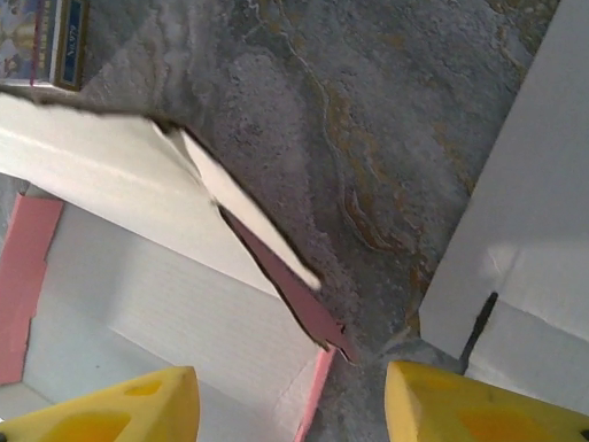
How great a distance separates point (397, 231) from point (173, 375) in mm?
145

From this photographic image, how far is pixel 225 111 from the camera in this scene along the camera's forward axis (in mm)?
240

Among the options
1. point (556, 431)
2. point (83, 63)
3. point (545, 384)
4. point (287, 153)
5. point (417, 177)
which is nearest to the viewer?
point (556, 431)

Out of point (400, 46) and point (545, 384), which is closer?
point (545, 384)

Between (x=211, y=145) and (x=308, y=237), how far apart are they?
0.074 m

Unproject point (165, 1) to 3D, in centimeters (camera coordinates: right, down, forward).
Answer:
(-7.4, -12.6, 25.3)

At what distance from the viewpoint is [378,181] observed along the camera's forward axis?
211 millimetres

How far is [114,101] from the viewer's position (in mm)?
267

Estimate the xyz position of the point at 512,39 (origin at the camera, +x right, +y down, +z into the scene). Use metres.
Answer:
(0.093, -0.077, 0.190)

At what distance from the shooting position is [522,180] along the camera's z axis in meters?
0.182

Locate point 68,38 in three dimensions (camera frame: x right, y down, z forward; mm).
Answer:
(-136, -110, 264)

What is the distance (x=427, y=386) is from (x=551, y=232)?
12.7cm

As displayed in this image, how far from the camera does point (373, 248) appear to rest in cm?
21.3

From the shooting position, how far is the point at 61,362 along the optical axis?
286mm

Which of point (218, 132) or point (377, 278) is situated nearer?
point (377, 278)

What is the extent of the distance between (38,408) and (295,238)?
21.1cm

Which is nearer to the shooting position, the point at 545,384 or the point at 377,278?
the point at 545,384

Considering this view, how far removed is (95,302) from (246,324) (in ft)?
0.342

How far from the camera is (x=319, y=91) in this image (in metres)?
0.221

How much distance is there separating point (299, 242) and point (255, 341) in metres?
0.058

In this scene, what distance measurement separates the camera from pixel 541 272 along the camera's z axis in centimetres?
17.8

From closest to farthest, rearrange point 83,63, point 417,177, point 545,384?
point 545,384
point 417,177
point 83,63

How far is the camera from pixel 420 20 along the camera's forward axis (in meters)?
0.203
